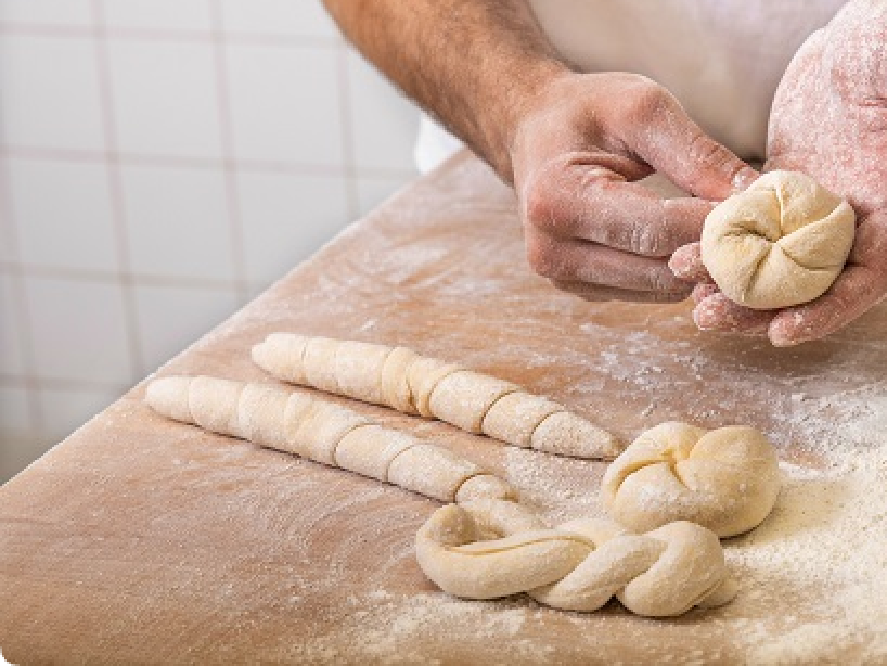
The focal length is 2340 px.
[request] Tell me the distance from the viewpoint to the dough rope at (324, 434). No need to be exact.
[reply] 103 centimetres
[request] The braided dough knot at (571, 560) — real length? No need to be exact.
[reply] 13 centimetres
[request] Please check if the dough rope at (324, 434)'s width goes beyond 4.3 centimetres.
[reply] no
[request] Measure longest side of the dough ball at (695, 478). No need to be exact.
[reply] 7 centimetres
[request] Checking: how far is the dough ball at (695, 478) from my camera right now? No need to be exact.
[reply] 97 centimetres
